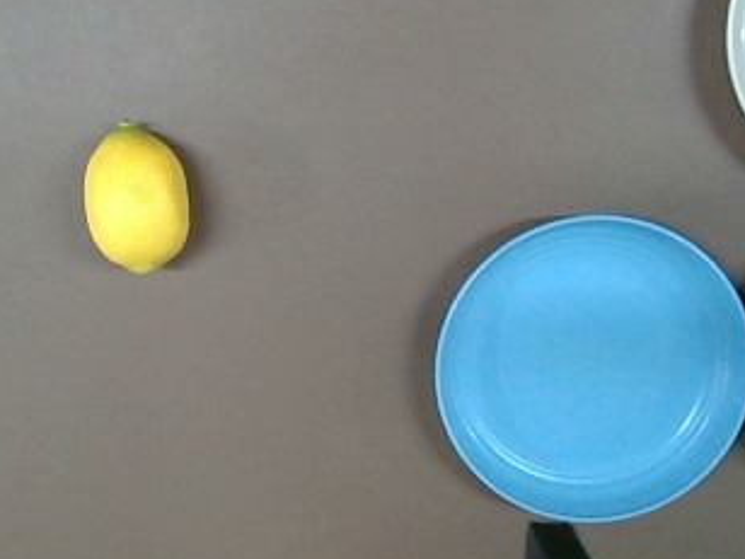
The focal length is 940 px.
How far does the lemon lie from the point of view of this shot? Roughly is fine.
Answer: about 22 inches
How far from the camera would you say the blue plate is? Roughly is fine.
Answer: about 24 inches
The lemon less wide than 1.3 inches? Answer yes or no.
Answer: no
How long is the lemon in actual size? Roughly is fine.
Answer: about 4 inches
